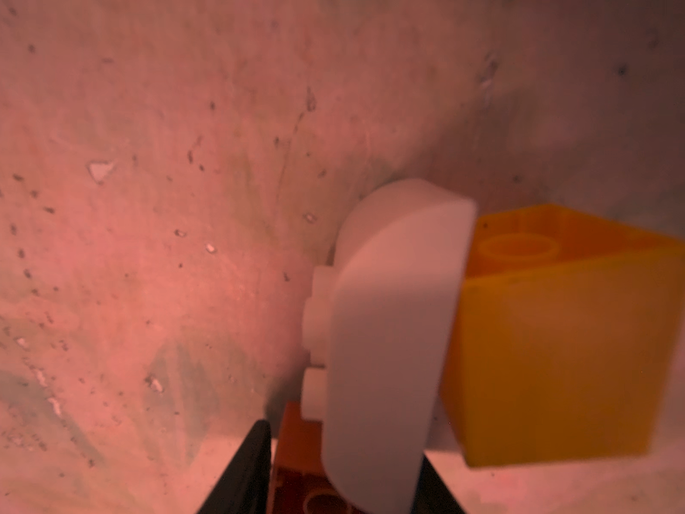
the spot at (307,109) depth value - 6.5 centimetres
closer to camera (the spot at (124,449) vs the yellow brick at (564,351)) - The yellow brick at (564,351)
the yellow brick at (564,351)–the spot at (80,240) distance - 11.1 centimetres
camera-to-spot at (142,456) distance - 10.1 centimetres
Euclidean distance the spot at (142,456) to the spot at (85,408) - 2.6 centimetres
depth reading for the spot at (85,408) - 9.4 centimetres
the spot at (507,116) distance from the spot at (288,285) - 6.3 centimetres
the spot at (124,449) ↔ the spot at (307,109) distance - 12.7 centimetres
